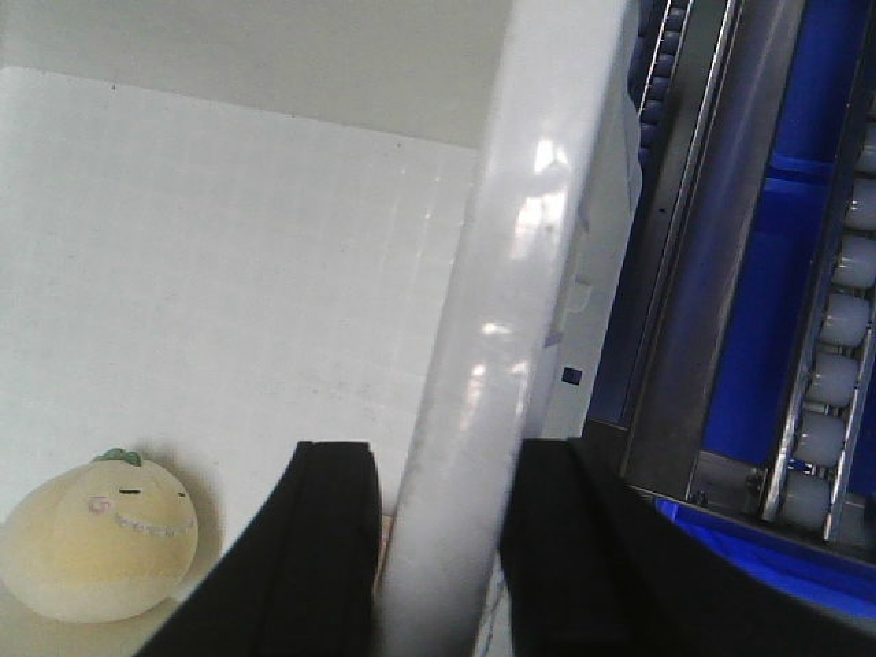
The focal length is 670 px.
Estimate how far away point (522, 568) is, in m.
0.090
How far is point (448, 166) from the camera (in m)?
0.336
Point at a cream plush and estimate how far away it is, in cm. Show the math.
Pixel: (99, 544)
Edge pixels: (63, 474), (134, 615)
Apparent span = sqrt((134 - 63)**2 + (615 - 474)**2) = 158 px
Real span ~ 7.1 cm
Distance = focal length * real span / apparent span = 670 * 7.1 / 158 = 30.1 cm
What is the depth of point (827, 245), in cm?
40.3
